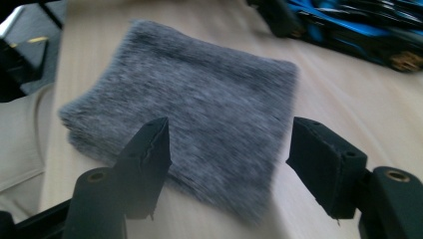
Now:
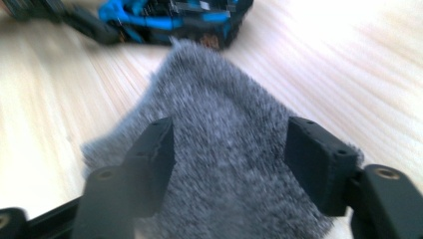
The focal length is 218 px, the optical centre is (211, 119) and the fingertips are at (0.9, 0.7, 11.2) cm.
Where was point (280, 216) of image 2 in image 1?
out of view
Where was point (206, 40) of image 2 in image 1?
[402, 59]
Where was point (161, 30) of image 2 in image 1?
[352, 34]
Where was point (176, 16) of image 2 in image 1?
[379, 23]
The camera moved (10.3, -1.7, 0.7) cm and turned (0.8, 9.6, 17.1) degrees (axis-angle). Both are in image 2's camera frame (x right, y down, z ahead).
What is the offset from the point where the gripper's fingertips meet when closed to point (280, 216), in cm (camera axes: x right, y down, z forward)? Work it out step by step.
In image 1: out of view, so can't triangulate
Depth by eye ≈ 10.6 cm
Right of the camera = (x - centre x) × depth / focal length = (280 - 211) × 10.6 / 218 = 3.4 cm
Down from the camera = (y - centre y) × depth / focal length = (216 - 119) × 10.6 / 218 = 4.7 cm
Offset = (right, down, depth) - fingertips = (3.4, 4.7, 10.6) - (0.9, 0.7, 11.2) = (2.5, 4.0, -0.6) cm
Between the fingers? no
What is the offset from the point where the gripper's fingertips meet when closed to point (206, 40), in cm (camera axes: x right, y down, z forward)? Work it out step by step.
In image 1: (402, 59)
Lens distortion: small
Corrected for the turn = (402, 59) rotated by (-0.8, -9.6, -17.1) degrees = (323, 26)
Shift in x = 323 - 206 = 117 px
Pixels from centre = 323 - 211 = 112 px
Depth = (focal length × move right - pixels from centre × move ahead) / shift = (218 × 10.3 - 112 × 0.7) / 117 = (2245.4 - 78.4) / 117 = 2167 / 117 = 18.5 cm
Right of the camera = (x - centre x) × depth / focal length = (206 - 211) × 18.5 / 218 = -0.4 cm
Down from the camera = (y - centre y) × depth / focal length = (40 - 119) × 18.5 / 218 = -6.7 cm
Offset = (right, down, depth) - fingertips = (-0.4, -6.7, 18.5) - (0.9, 0.7, 11.2) = (-1.3, -7.4, 7.3) cm
Between the fingers? no
